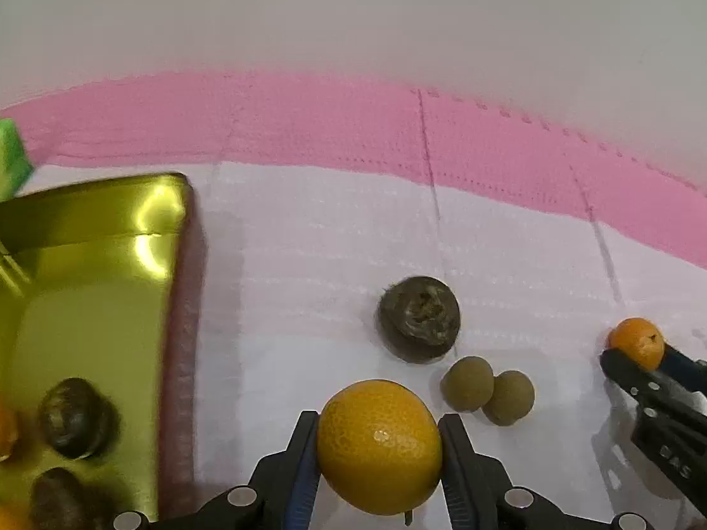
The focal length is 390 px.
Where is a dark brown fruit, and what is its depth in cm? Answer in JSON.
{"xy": [512, 401], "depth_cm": 17.9}
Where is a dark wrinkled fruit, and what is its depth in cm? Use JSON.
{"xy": [417, 312], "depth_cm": 18.9}
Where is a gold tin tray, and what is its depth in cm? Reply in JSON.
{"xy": [54, 283], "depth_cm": 17.6}
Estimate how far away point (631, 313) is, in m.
0.247
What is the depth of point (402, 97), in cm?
32.1
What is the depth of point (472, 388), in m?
0.179
